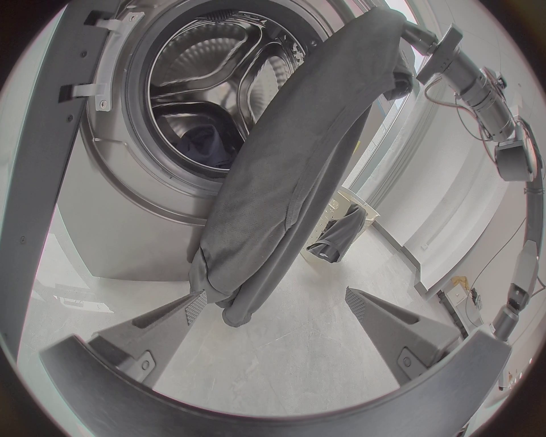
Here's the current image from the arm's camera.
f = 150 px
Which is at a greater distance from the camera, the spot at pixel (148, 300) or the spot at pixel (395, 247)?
spot at pixel (395, 247)
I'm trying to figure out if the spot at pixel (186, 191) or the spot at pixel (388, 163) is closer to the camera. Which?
spot at pixel (186, 191)
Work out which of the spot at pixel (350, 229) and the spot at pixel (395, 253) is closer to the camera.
spot at pixel (350, 229)
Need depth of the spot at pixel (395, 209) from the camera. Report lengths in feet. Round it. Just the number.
6
